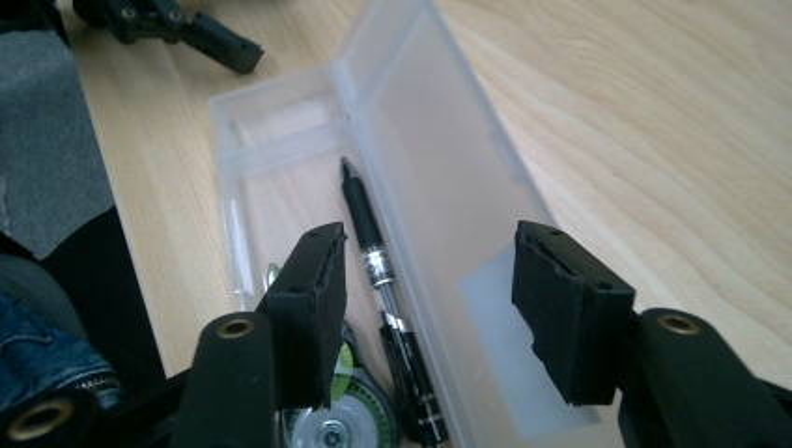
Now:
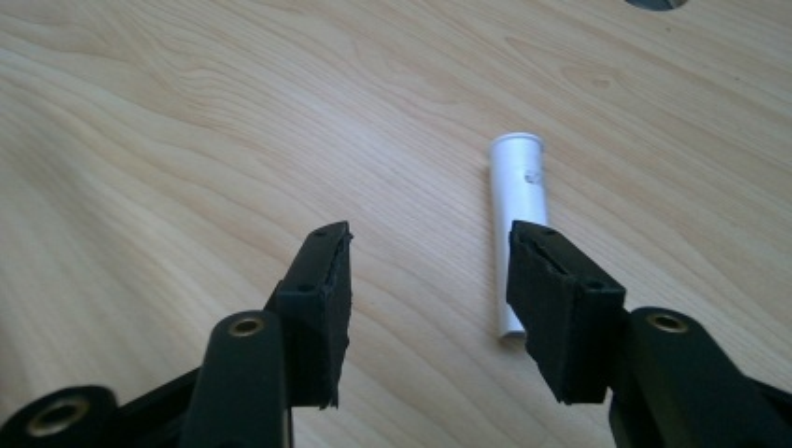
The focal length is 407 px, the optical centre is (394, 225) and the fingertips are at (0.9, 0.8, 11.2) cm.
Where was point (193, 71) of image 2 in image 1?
[577, 41]
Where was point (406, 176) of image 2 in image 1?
out of view
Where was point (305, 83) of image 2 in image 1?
[699, 77]
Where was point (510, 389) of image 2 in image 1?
out of view
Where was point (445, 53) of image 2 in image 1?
out of view
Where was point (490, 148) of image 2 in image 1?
out of view
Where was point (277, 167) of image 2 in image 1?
[671, 156]
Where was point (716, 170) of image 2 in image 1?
out of view
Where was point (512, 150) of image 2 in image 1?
out of view
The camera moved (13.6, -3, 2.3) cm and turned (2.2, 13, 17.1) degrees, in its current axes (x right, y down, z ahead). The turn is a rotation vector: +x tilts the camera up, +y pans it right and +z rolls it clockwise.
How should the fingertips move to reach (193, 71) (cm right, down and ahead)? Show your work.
Match in image 1: (577, 41)
Lens distortion: small
Without the rotation = (577, 41) rotated by (-2.2, -13, -17.1) degrees = (420, 40)
Shift in x = 420 - 193 = 227 px
Pixels from centre = 420 - 394 = 26 px
Depth = (focal length × move right - pixels from centre × move ahead) / shift = (407 × 13.6 - 26 × 2.3) / 227 = (5535.2 - 59.8) / 227 = 5475.4 / 227 = 24.1 cm
Right of the camera = (x - centre x) × depth / focal length = (193 - 394) × 24.1 / 407 = -11.9 cm
Down from the camera = (y - centre y) × depth / focal length = (71 - 225) × 24.1 / 407 = -9.1 cm
From the fingertips = (right, down, depth) - fingertips = (-11.9, -9.1, 24.1) - (0.9, 0.8, 11.2) = (-12.8, -9.9, 12.9) cm
Would closing now pinch that exact spot? no
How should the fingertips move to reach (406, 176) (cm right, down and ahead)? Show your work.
Match in image 1: out of view, so can't triangulate
Estimated depth ≈ 20.4 cm
Right of the camera = (x - centre x) × depth / focal length = (406 - 394) × 20.4 / 407 = 0.6 cm
Down from the camera = (y - centre y) × depth / focal length = (176 - 225) × 20.4 / 407 = -2.5 cm
From the fingertips = (right, down, depth) - fingertips = (0.6, -2.5, 20.4) - (0.9, 0.8, 11.2) = (-0.3, -3.3, 9.2) cm
Would closing now pinch that exact spot? no
